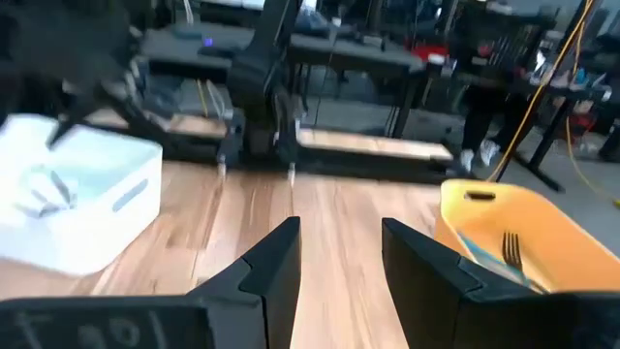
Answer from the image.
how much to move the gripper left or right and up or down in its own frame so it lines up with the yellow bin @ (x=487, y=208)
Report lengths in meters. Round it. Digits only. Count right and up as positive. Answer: [0.22, -0.14]
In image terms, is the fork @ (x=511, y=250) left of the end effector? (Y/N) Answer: N
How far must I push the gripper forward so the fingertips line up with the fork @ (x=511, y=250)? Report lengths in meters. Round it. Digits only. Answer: 0.26
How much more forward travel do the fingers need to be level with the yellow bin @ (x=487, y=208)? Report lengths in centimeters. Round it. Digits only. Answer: 29
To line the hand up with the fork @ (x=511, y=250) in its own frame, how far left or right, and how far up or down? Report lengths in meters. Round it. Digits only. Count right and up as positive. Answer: [0.25, -0.18]
